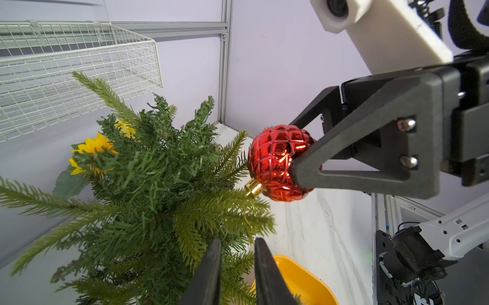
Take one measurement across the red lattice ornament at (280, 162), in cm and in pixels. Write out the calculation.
Physical span ≈ 5.5 cm
Edges: (279, 201), (282, 125)
Apparent span = √((282 - 279)² + (201 - 125)²) = 76 px
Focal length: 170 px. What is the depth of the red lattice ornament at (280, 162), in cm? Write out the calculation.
Distance from the camera = focal length · physical span / apparent span = 170 · 5.5 / 76 = 12.3 cm
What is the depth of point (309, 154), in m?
0.111
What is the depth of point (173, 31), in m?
0.505
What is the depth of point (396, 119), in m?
0.102
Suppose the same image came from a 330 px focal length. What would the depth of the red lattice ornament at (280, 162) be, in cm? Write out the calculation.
Distance from the camera = focal length · physical span / apparent span = 330 · 5.5 / 76 = 23.9 cm
